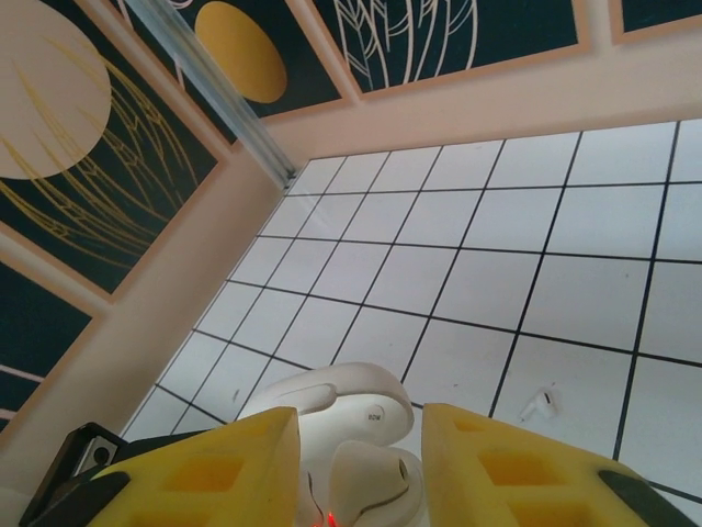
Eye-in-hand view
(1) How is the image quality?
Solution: The image is somewhat soft and grainy, but the main shapes are clear.
(2) how far away is the loose earbud near (x=536, y=407) from the camera in this shot
Reply in plain English.
Solution: 376 millimeters, roughly.
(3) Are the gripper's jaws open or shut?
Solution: The jaws are open, with a gap between them.
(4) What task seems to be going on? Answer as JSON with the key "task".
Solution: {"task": "handling small white earbud-like items on a tiled surface"}
(5) Left of the end effector or right of it, where's the loose earbud near (x=536, y=407)? Reply in plain English.
Solution: Right!
